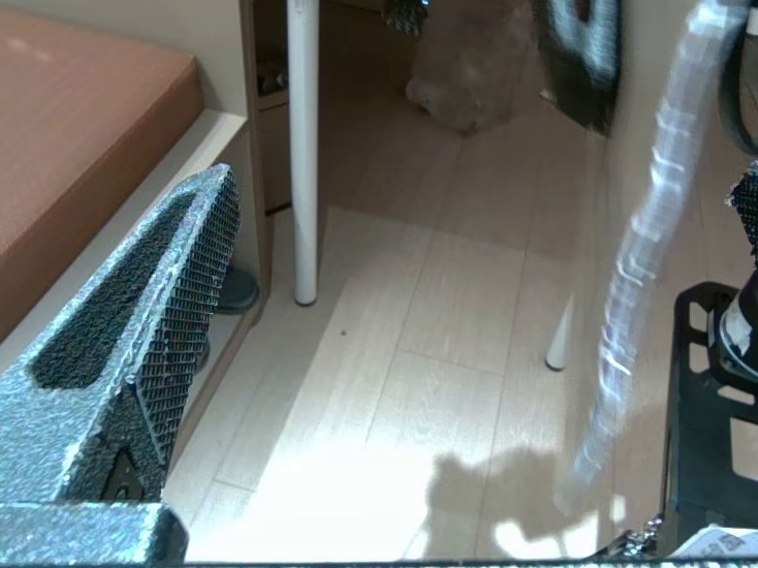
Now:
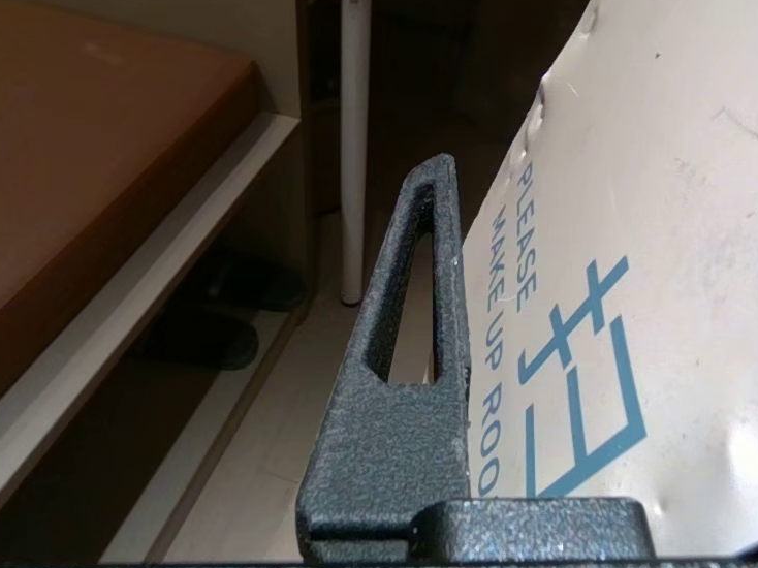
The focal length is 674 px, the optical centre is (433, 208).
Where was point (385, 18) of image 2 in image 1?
[335, 7]
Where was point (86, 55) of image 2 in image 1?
[13, 53]
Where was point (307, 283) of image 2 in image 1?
[259, 284]
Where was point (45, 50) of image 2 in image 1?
out of view
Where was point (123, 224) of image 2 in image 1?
[57, 235]
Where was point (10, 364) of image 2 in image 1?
out of view
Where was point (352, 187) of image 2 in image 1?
[303, 185]
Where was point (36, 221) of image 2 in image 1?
out of view
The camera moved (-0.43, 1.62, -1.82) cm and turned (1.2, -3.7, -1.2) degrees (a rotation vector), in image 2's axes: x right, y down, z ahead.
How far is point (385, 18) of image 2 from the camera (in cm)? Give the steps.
Match in image 1: (335, 7)
Lens distortion: small
With the camera's turn undone = (335, 7) rotated by (-1.2, 3.7, 1.2) degrees = (384, 22)
Shift in y = 22 - 18 = 4 px, too small to triangulate
Depth by eye: about 204.8 cm
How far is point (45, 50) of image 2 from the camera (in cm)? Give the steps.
Match in image 1: out of view, so can't triangulate
Depth by eye: about 84.5 cm
